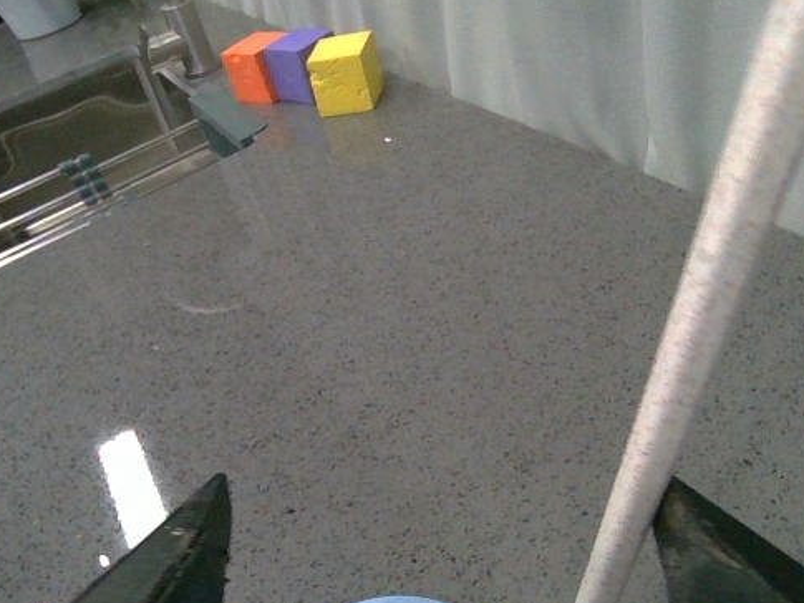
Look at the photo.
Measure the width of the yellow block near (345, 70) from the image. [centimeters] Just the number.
7.1
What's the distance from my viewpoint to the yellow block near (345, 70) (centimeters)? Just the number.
64.9
